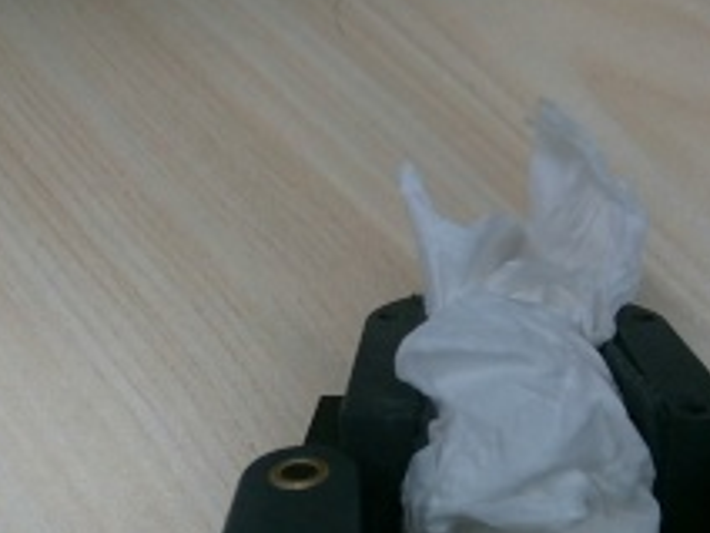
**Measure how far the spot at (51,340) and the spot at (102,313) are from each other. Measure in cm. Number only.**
0.9

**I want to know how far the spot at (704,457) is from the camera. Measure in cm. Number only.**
7.2

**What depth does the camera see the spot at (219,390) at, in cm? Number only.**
12.5

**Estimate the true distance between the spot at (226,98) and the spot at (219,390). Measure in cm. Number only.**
6.1

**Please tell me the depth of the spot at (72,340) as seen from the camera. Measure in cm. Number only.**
13.3

